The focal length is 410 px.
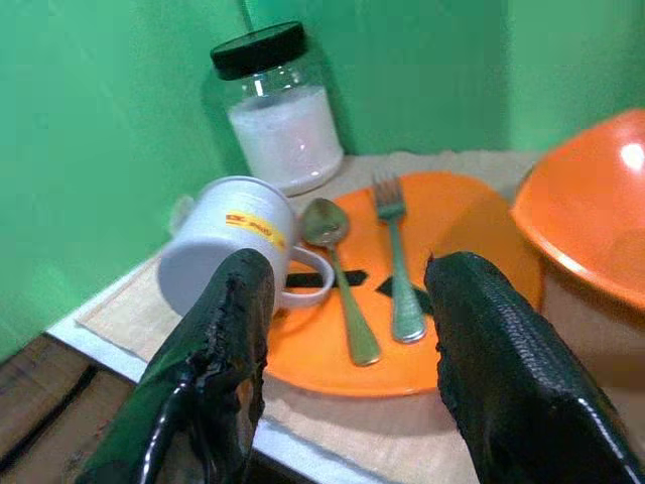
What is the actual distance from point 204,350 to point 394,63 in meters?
0.398

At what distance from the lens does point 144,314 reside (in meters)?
0.340

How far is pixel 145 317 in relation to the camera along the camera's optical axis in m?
0.336

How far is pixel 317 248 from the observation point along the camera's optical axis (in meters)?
0.335

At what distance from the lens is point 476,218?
303 mm

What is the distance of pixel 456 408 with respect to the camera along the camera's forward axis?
82 mm

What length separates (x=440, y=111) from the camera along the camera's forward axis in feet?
1.327

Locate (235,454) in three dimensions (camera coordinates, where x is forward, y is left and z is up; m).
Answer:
(0.068, 0.015, -0.036)

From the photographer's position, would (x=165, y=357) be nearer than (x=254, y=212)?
Yes

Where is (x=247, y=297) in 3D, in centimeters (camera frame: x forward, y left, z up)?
(8.2, 1.5, -1.2)

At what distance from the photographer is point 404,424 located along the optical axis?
8.06 inches

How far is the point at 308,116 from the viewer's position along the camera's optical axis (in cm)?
41.3

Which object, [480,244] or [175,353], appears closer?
[175,353]

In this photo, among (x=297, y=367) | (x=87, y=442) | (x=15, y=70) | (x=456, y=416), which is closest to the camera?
(x=456, y=416)

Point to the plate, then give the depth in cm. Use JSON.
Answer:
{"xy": [413, 366], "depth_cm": 21.9}

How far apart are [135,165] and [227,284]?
37.0 centimetres

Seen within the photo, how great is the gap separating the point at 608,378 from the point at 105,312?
37.0 cm
